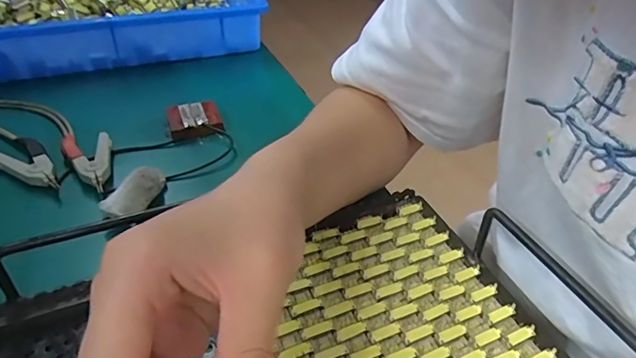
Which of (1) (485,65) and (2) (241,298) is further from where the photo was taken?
(1) (485,65)

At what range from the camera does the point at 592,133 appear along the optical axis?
24.1cm

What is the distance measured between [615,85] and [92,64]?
0.55m

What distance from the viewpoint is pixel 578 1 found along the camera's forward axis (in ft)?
0.76

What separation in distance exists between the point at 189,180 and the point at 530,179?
27.1 cm

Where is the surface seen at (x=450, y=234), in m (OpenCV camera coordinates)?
(0.092, 0.038, 0.329)

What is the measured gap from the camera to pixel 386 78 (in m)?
0.35

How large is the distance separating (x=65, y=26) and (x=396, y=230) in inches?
17.01

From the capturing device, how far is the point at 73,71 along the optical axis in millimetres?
570

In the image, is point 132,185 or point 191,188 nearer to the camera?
point 132,185

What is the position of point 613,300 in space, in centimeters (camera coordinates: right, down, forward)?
(17.3, 7.2, 27.4)

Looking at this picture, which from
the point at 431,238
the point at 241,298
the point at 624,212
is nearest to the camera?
the point at 241,298

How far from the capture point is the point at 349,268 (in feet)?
1.01

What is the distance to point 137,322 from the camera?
158 millimetres

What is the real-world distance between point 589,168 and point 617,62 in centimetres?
5.9

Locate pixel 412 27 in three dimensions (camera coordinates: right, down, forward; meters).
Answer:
(0.063, -0.100, 0.312)

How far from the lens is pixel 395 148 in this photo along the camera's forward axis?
0.38 metres

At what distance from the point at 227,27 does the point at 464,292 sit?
1.432 feet

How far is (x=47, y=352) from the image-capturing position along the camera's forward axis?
277 millimetres

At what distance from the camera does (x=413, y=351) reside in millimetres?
262

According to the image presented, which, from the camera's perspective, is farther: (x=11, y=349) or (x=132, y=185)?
(x=132, y=185)

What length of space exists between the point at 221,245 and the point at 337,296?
0.413 ft

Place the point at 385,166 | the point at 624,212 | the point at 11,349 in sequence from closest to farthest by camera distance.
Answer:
the point at 624,212 < the point at 11,349 < the point at 385,166
